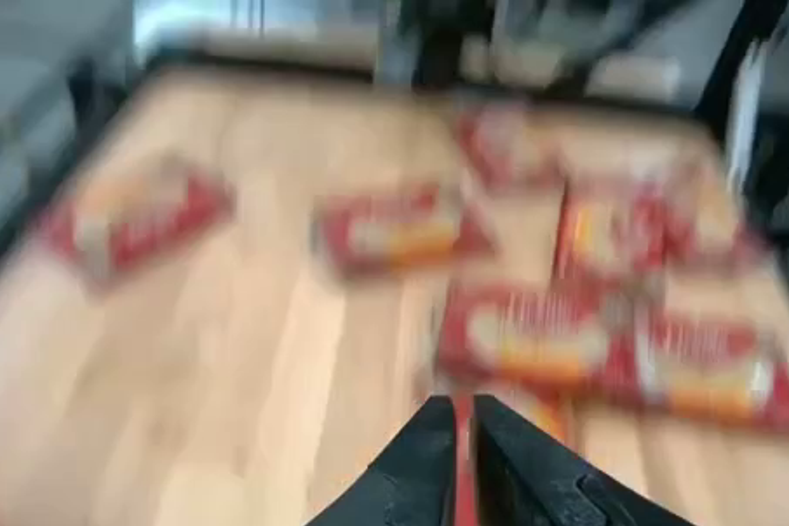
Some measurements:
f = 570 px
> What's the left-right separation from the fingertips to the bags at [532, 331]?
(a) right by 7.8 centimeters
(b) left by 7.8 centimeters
(a)
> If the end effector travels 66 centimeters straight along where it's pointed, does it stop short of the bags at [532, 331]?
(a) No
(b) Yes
(a)
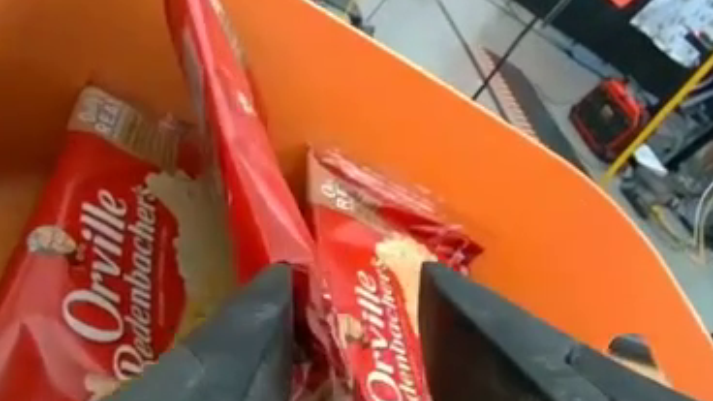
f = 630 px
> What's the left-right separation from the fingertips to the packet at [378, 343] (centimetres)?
right by 1.6 centimeters
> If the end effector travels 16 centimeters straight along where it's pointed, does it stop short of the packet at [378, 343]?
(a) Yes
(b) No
(b)
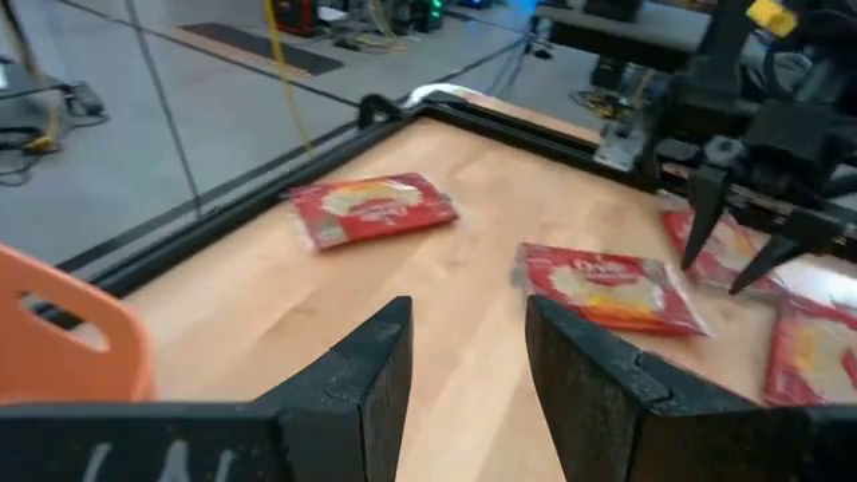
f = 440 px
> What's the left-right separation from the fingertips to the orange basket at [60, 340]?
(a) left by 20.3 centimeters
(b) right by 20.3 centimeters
(a)
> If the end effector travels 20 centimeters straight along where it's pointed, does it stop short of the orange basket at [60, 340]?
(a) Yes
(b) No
(b)
